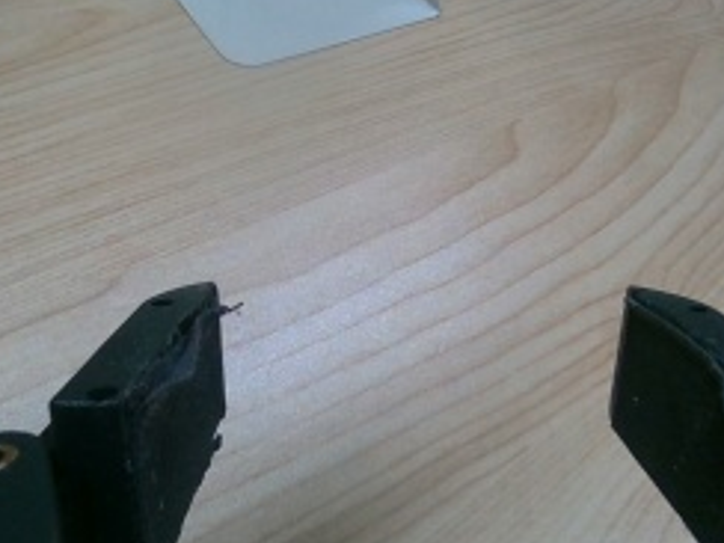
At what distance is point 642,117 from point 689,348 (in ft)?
0.575

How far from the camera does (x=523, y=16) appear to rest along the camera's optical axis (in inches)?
9.92

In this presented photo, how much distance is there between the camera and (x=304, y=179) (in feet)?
0.595

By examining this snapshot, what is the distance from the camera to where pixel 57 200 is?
0.161m

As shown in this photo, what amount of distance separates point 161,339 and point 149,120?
0.395ft

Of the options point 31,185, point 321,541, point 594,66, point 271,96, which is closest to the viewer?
point 321,541

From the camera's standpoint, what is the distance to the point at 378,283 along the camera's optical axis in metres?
0.166

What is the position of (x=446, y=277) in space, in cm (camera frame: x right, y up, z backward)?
(2.3, -0.2, -17.2)

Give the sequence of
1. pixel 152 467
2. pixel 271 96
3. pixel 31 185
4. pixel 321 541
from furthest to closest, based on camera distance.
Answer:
1. pixel 271 96
2. pixel 31 185
3. pixel 321 541
4. pixel 152 467

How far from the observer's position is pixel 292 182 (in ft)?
0.590

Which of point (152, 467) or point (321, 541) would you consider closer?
point (152, 467)

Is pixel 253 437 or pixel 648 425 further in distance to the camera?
pixel 253 437

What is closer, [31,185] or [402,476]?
[402,476]

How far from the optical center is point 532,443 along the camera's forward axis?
0.493 ft

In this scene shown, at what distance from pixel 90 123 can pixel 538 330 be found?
13.4cm

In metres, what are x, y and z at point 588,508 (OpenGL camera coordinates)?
(0.052, -0.054, -0.144)

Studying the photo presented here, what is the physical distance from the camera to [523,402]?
0.513 feet

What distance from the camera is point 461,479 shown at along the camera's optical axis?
0.142 metres

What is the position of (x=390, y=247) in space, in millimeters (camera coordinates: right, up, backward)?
(8, 6, -174)

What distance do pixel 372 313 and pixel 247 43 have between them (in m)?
0.103

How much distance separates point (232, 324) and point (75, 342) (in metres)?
0.035

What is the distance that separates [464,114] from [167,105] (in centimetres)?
9.3

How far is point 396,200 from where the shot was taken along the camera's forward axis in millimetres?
184
